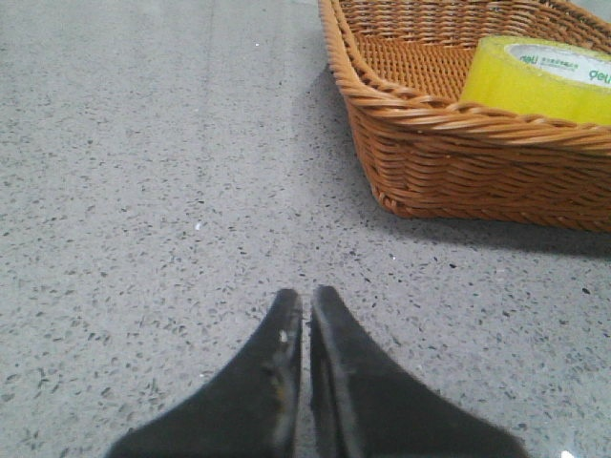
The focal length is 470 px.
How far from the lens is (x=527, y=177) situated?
20.2cm

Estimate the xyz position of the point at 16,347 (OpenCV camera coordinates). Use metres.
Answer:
(-0.090, 0.043, 0.148)

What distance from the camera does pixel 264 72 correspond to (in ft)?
1.220

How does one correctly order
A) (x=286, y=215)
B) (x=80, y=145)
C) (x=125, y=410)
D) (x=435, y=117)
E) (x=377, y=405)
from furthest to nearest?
(x=80, y=145)
(x=286, y=215)
(x=435, y=117)
(x=125, y=410)
(x=377, y=405)

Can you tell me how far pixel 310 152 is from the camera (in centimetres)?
27.6

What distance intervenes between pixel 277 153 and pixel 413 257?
102mm

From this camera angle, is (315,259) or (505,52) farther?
(505,52)

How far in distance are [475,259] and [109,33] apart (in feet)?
1.120

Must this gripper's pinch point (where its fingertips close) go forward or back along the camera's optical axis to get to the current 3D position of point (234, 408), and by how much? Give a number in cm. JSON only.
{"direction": "back", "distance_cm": 5.5}

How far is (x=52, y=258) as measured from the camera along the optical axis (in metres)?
0.181

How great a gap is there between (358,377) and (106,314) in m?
0.120

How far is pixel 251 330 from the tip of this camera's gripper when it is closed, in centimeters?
5.4

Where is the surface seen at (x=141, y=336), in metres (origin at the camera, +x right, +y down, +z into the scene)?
(-0.055, 0.042, 0.158)

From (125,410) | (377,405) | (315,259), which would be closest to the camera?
(377,405)

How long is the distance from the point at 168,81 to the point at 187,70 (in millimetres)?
27

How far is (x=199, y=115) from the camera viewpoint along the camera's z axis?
29.4 centimetres

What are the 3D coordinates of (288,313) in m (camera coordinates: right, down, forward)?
(-0.004, 0.021, 0.096)

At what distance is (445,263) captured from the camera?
8.34 inches

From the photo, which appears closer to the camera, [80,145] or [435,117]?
[435,117]

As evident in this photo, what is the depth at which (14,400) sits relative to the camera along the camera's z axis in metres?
0.135

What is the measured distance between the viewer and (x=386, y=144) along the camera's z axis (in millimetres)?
197

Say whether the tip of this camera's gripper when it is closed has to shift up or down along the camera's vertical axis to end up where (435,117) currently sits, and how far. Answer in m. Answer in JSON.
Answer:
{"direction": "up", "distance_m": 0.067}

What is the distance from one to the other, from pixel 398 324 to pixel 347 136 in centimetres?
15.0

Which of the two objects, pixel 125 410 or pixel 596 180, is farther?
pixel 596 180

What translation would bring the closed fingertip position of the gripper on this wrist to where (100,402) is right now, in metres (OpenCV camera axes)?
(-0.059, 0.023, 0.022)

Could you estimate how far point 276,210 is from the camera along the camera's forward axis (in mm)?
226
